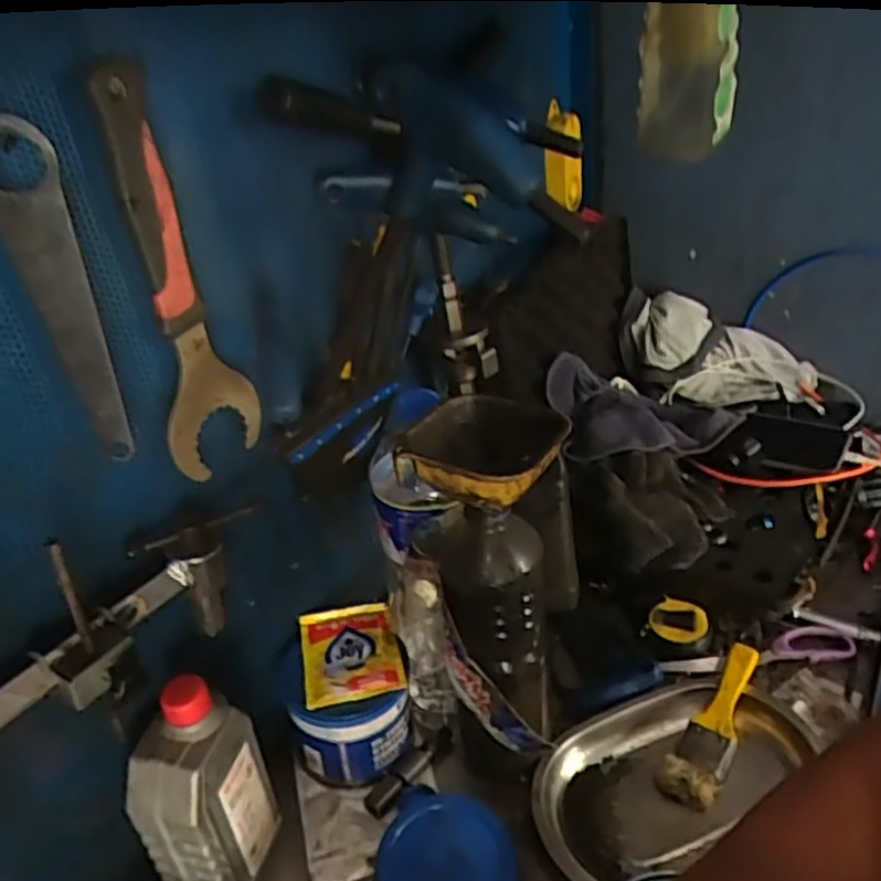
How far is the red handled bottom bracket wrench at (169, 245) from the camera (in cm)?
45.4
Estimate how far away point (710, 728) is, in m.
0.60
